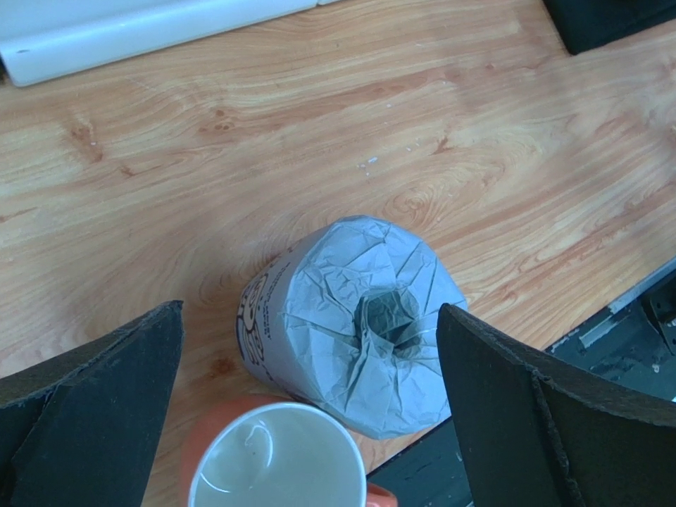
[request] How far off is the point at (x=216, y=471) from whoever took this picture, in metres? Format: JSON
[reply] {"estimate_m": 0.277}
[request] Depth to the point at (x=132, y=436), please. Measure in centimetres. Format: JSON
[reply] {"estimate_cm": 10.2}
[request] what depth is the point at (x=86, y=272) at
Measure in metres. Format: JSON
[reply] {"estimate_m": 0.270}
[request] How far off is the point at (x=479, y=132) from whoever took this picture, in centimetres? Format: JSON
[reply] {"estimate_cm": 43.2}
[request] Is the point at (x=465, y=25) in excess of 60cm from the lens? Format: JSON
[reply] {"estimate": false}
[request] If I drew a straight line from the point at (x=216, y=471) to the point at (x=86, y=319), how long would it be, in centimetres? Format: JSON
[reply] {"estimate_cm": 12.3}
